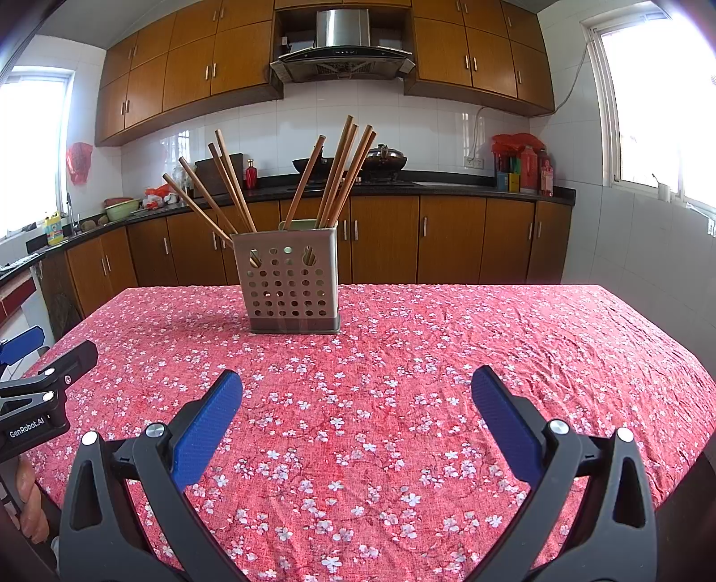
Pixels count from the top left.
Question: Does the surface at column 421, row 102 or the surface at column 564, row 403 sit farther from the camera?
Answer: the surface at column 421, row 102

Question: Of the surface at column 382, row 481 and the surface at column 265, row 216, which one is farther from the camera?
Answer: My answer is the surface at column 265, row 216.

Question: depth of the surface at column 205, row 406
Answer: Close to 8 cm.

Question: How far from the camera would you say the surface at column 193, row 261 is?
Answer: The surface at column 193, row 261 sits about 149 cm away.

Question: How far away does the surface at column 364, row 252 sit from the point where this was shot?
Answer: Looks like 154 cm.

